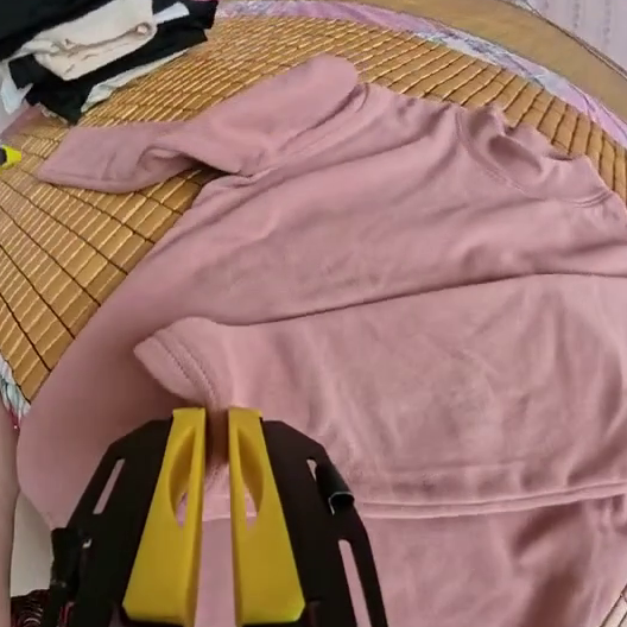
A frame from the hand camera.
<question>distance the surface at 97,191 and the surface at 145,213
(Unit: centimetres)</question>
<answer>10.9 centimetres.</answer>
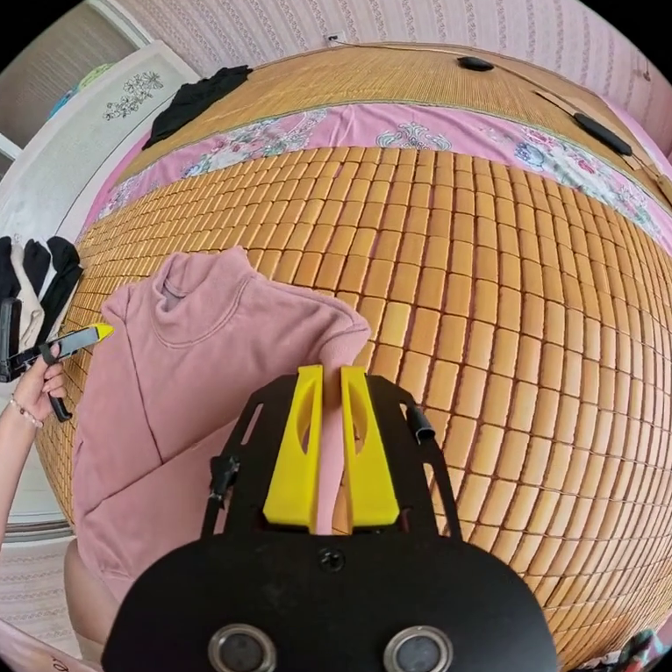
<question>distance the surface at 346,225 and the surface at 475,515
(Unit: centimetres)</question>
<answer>28.8 centimetres.</answer>
